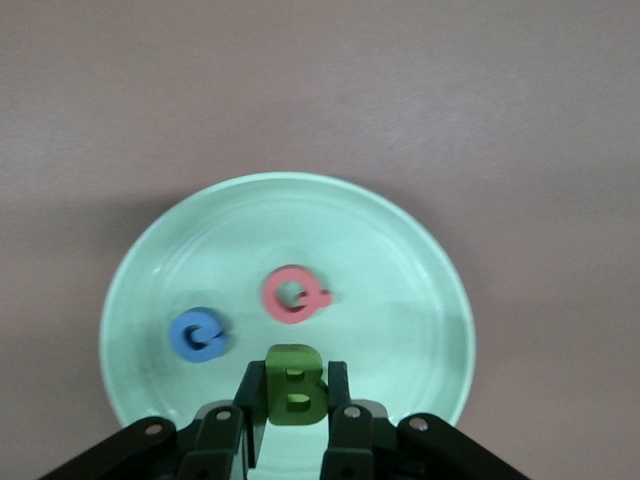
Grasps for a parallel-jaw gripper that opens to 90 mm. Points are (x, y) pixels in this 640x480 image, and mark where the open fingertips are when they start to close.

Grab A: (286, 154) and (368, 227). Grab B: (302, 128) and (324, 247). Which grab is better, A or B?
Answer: B

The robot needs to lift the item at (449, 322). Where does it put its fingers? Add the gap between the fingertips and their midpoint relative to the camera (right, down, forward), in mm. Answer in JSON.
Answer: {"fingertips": [[279, 150], [283, 218]], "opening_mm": 35, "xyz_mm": [-21, -30, 204]}

